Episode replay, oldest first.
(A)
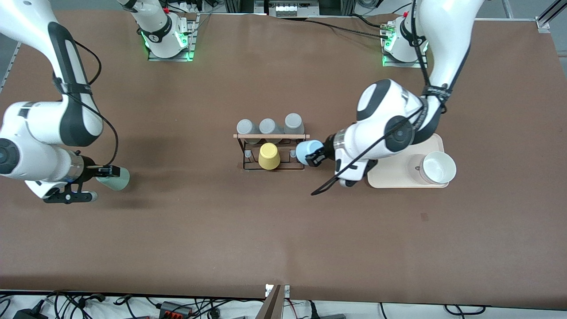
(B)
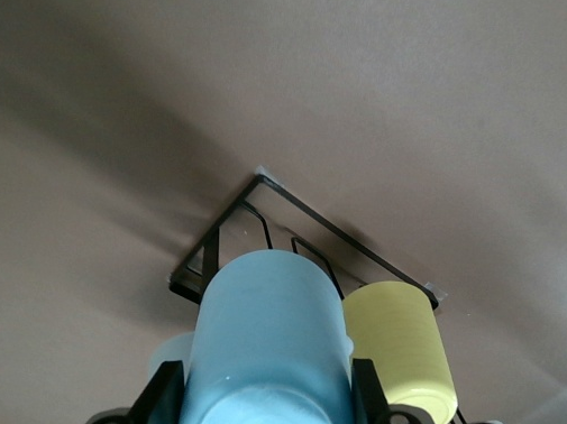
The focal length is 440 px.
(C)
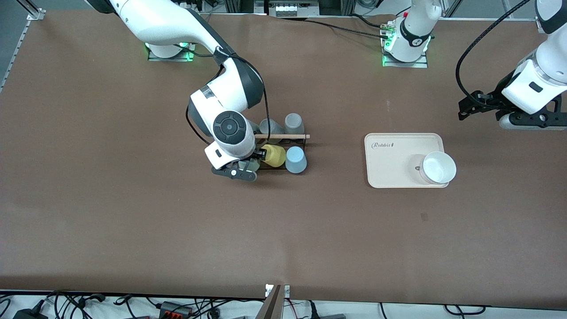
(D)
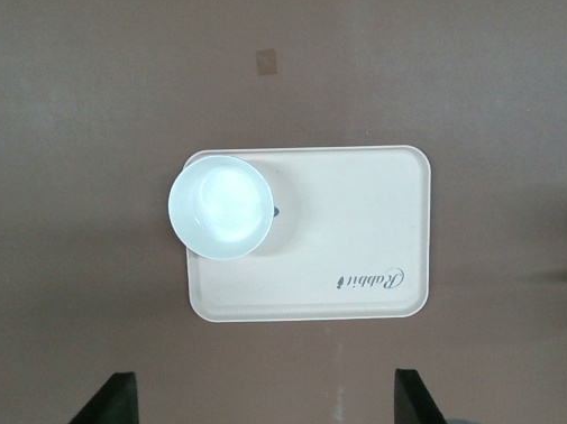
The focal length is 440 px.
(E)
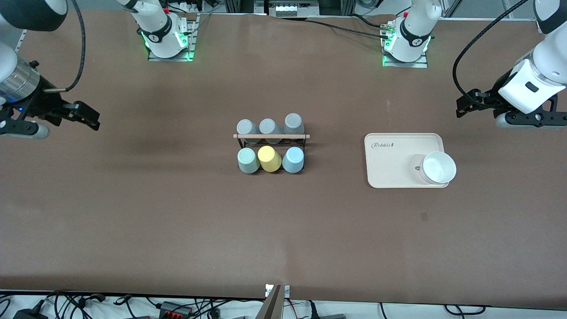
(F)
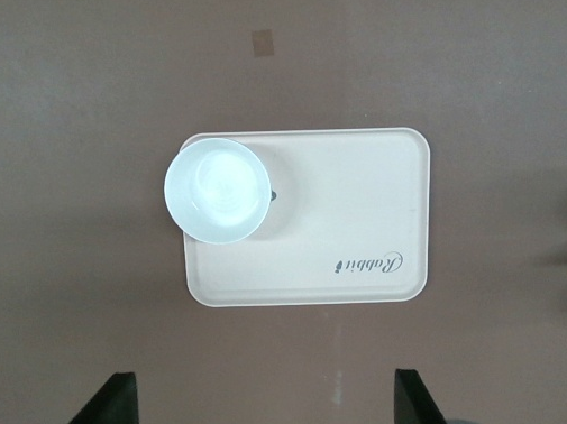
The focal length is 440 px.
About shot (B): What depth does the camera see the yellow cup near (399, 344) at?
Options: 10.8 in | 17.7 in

10.8 in

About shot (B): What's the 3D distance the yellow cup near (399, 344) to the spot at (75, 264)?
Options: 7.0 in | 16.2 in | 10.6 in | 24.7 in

10.6 in

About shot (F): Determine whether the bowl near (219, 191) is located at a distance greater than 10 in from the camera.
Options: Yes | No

Yes

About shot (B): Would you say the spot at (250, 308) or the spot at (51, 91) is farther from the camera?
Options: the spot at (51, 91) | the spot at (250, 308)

the spot at (51, 91)

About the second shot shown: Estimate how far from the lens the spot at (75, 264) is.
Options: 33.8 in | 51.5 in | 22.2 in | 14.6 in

14.6 in

